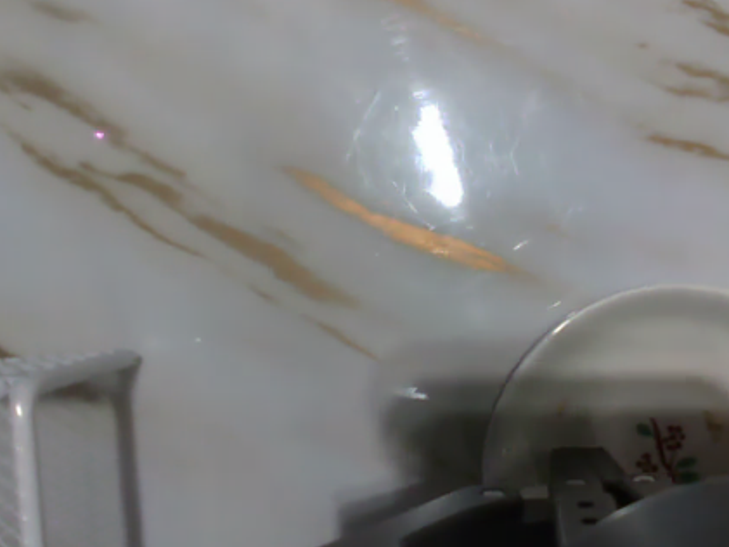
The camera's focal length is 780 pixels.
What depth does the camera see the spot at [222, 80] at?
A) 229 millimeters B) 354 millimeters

A

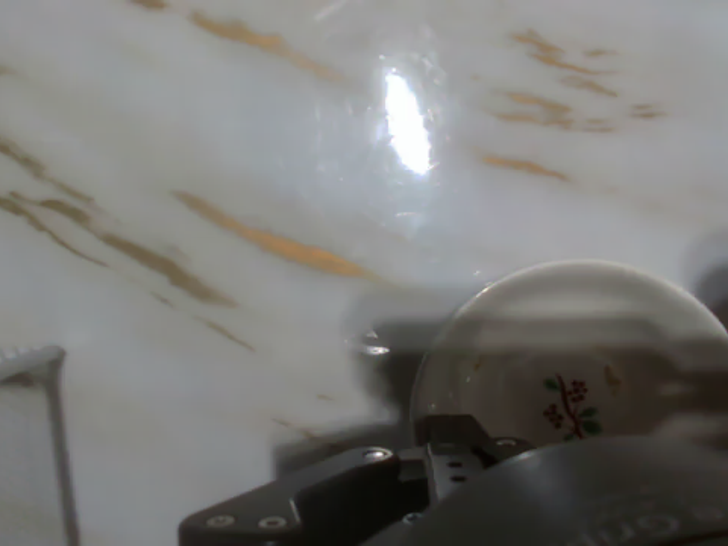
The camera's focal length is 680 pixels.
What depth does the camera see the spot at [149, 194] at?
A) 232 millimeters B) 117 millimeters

A

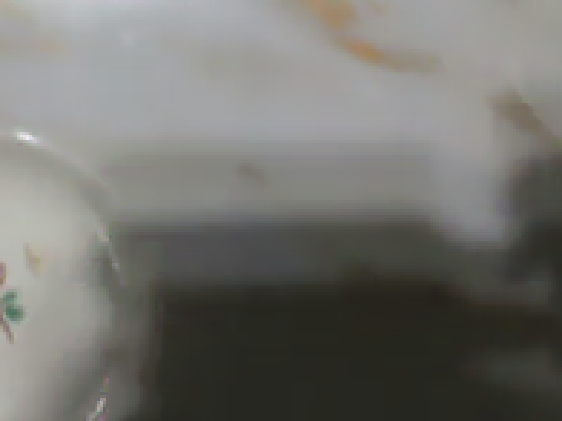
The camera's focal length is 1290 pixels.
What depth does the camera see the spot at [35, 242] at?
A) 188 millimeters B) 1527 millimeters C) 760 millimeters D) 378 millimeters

D

